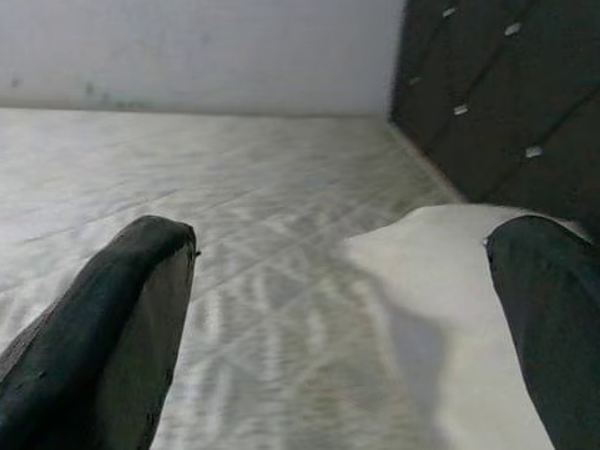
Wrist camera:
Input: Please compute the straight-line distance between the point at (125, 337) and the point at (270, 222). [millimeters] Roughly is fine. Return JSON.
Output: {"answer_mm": 824}
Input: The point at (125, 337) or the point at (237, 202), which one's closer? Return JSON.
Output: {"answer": "point at (125, 337)"}
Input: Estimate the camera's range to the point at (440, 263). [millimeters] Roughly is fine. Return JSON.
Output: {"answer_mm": 577}
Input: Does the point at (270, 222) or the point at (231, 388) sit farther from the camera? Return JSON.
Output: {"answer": "point at (270, 222)"}
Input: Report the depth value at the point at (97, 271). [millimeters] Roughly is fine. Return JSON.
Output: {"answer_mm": 75}
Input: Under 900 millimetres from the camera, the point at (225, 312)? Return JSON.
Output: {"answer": true}
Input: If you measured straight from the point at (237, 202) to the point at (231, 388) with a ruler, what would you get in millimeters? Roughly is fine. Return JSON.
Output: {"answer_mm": 437}
